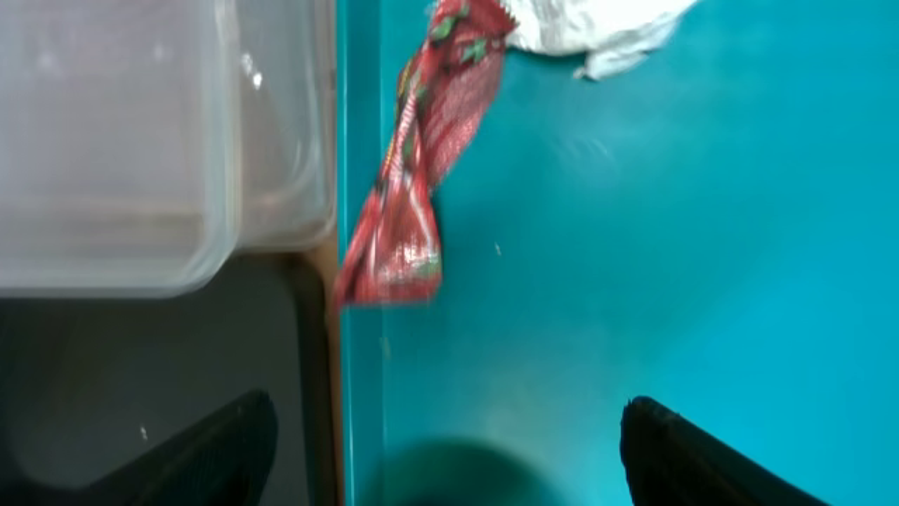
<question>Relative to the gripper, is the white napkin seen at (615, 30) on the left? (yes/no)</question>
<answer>No</answer>
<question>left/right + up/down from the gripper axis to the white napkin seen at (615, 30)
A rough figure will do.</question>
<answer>Right 6cm, up 7cm</answer>
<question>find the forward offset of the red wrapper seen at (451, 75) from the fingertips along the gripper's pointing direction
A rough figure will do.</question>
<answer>11cm</answer>
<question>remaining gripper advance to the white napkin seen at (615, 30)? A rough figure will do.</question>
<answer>12cm</answer>
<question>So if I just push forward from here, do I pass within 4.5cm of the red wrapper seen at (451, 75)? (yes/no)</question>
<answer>No</answer>
